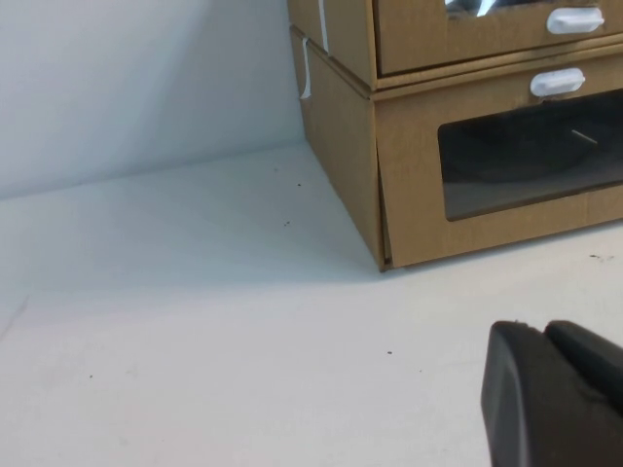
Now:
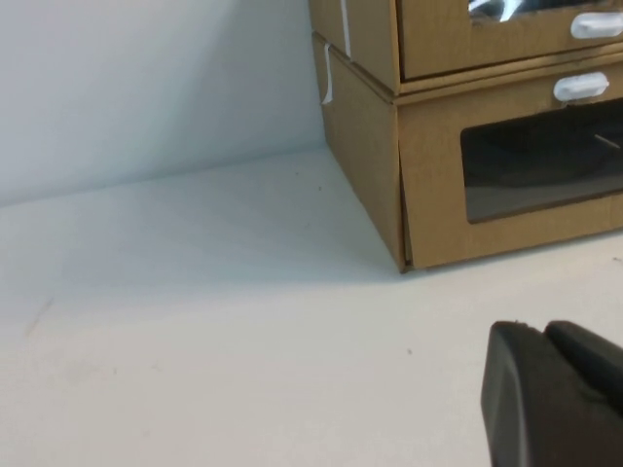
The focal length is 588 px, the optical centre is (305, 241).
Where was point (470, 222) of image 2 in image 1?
[449, 219]
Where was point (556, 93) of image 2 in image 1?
[532, 89]
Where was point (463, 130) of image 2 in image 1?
[441, 126]
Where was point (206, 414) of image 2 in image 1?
[182, 418]
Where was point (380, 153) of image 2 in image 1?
[357, 149]
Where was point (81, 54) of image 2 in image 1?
[53, 49]
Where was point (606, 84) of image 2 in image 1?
[583, 79]
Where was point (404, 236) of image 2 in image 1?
[383, 234]
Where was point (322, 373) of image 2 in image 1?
[300, 373]
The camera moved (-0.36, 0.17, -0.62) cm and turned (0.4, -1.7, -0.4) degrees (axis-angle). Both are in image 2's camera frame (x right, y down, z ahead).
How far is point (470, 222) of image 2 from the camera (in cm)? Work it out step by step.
In image 1: (449, 219)
Lens distortion: small
Corrected for the turn = (449, 219) rotated by (-0.4, 1.7, 0.4) degrees = (468, 224)
Parallax in x = 468 - 470 = -2 px, too small to triangulate
Depth by eye ≈ 45.1 cm
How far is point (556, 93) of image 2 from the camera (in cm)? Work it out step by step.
In image 1: (532, 89)
Lens distortion: small
Corrected for the turn = (532, 89) rotated by (-0.4, 1.7, 0.4) degrees = (553, 93)
Parallax in x = 553 - 556 = -3 px, too small to triangulate
Depth by eye ≈ 40.6 cm
